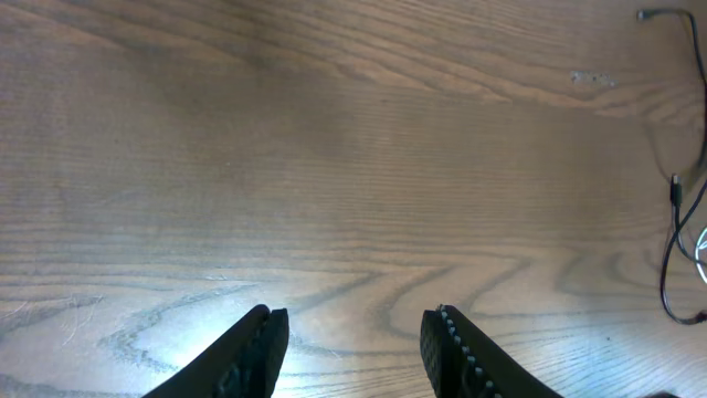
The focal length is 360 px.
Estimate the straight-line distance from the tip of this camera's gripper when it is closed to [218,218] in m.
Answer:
0.219

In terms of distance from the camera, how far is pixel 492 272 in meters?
0.387

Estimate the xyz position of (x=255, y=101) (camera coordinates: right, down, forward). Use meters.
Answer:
(-0.084, -0.082, 0.297)

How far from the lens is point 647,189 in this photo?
494 millimetres

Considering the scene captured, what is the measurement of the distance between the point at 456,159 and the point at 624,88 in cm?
30.0

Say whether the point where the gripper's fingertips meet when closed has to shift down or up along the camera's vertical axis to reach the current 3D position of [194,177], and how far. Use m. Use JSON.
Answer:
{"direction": "up", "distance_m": 0.051}

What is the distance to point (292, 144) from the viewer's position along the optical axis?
1.009 feet

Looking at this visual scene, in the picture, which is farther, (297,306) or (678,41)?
(678,41)

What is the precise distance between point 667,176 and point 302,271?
54.4 cm

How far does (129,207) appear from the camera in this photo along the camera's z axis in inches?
10.28

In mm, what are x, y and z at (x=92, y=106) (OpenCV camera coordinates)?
(-189, -67, 254)

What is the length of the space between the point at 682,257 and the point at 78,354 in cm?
72.4

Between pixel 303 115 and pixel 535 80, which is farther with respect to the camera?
pixel 535 80

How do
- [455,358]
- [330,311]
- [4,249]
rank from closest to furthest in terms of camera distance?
[455,358], [4,249], [330,311]

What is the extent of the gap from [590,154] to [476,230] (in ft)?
0.671

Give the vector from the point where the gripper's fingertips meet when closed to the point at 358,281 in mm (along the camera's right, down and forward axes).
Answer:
(3, 41, 233)

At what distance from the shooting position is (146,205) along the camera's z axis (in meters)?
0.265

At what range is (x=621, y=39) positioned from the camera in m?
0.480

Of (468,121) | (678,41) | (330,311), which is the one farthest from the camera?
(678,41)

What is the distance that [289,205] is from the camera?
30.6 cm

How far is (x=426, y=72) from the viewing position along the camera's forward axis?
36.1 cm

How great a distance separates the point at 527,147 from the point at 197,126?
0.346 m

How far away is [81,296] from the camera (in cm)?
24.9

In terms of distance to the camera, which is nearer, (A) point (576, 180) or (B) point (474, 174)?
(B) point (474, 174)

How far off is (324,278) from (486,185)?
0.201 metres

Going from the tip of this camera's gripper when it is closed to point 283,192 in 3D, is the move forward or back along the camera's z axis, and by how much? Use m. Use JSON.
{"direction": "forward", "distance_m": 0.208}

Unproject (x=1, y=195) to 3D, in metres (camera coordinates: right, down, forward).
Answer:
(-0.234, -0.003, 0.234)
